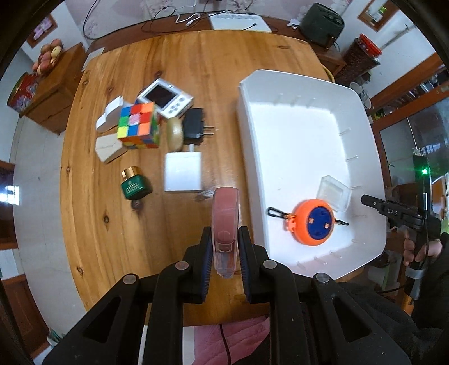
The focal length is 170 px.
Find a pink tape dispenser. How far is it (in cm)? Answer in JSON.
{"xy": [226, 210], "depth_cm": 10.4}
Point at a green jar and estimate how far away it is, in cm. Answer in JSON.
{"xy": [136, 185], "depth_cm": 21.7}
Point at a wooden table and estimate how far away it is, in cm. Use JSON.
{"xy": [112, 224], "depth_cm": 24.2}
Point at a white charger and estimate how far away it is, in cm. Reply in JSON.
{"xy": [184, 175], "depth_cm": 23.4}
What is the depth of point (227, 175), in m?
0.27
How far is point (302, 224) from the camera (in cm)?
23.9
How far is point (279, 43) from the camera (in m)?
0.32
